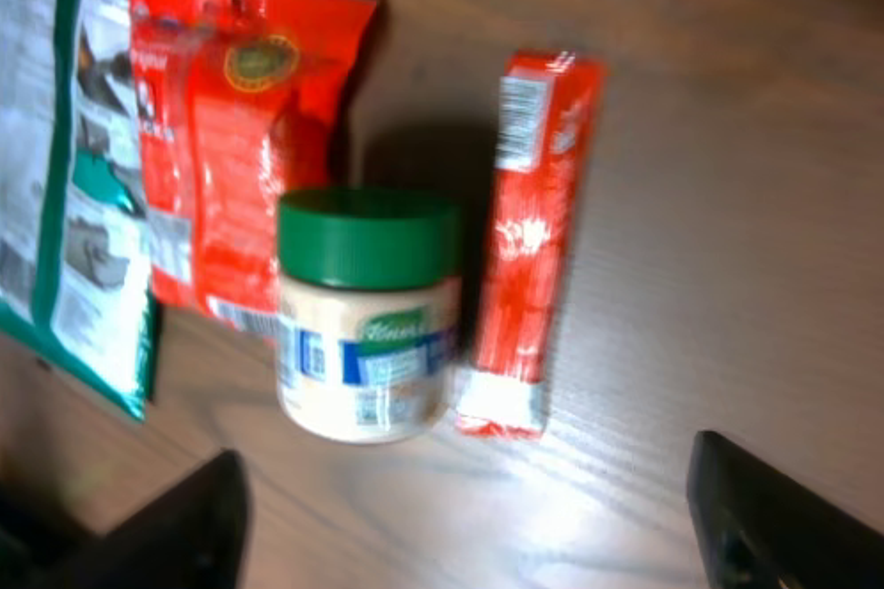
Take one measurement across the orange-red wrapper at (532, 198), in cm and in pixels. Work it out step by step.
Actual span ≈ 15.6 cm
Edges: (494, 434), (556, 54)
Span in pixels = √((556 - 494)² + (434 - 54)²) = 385 px
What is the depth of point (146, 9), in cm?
24.0
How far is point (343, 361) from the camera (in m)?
0.194
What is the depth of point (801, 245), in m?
0.191
